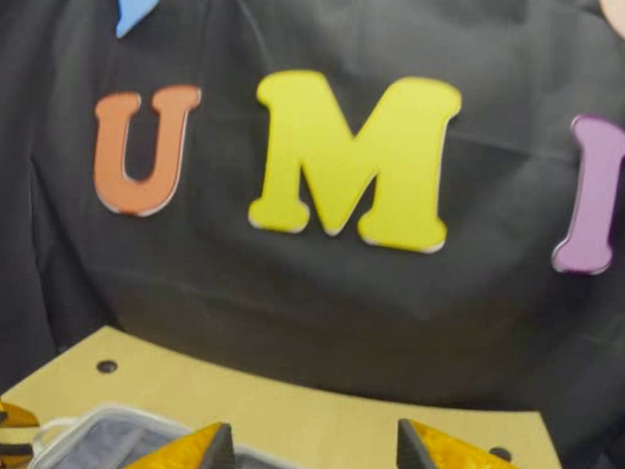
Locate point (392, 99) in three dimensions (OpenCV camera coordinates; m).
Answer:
(0.137, -0.265, 0.613)

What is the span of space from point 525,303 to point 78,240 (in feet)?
3.579

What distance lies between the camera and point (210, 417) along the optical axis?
613mm

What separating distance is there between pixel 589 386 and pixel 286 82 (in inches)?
37.34

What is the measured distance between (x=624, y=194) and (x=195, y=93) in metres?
0.893

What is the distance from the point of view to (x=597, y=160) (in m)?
0.532

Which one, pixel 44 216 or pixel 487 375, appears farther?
pixel 44 216

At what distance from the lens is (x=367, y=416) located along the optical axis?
0.665 metres

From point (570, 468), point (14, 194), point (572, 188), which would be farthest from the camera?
point (14, 194)

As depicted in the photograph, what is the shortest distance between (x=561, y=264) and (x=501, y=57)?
0.436m

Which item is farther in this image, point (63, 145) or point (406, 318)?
point (63, 145)

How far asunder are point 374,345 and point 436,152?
41.9 centimetres

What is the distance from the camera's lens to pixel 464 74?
577 millimetres

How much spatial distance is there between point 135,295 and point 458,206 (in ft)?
2.553

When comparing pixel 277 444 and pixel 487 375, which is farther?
pixel 487 375

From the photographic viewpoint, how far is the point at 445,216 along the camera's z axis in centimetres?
62.8

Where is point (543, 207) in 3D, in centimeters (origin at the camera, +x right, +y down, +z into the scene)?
(39.7, -5.8, 57.4)

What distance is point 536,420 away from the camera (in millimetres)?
634

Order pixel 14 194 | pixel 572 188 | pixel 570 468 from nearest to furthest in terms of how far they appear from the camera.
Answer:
pixel 572 188
pixel 570 468
pixel 14 194

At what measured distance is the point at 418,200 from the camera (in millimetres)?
632

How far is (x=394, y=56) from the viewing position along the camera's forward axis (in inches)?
23.76

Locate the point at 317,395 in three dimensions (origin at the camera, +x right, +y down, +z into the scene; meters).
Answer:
(0.009, 0.372, 0.723)

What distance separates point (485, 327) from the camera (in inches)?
25.20
